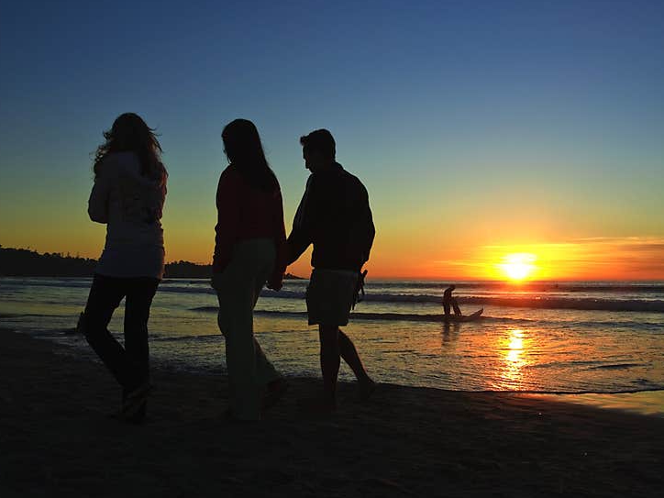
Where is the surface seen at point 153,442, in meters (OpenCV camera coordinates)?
(-1.11, 1.20, 3.89)

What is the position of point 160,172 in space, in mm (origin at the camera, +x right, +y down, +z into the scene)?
(-1225, -541, 4528)

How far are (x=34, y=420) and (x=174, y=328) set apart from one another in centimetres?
976

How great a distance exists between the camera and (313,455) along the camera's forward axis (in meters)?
3.66

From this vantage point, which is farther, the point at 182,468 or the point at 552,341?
the point at 552,341

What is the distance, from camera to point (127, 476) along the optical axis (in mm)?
3182

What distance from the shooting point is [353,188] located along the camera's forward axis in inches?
198

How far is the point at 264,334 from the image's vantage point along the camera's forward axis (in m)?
13.4

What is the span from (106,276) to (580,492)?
3195mm

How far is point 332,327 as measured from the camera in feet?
16.3

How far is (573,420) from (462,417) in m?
0.89

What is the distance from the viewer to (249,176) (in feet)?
14.7

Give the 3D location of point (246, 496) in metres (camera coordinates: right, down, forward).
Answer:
(-0.40, 1.16, 2.92)

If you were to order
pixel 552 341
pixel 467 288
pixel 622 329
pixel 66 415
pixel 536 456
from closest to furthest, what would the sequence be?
pixel 536 456 → pixel 66 415 → pixel 552 341 → pixel 622 329 → pixel 467 288

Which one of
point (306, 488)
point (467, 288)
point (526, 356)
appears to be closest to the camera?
point (306, 488)

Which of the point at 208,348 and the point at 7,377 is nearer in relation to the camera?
the point at 7,377

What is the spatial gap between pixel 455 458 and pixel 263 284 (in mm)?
1858

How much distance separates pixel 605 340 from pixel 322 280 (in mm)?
9881

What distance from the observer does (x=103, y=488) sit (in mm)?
2993

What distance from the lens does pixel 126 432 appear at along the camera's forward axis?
13.6 feet

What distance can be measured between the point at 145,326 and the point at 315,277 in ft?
4.40

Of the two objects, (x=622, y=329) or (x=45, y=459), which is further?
(x=622, y=329)

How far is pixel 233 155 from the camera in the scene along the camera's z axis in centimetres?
455
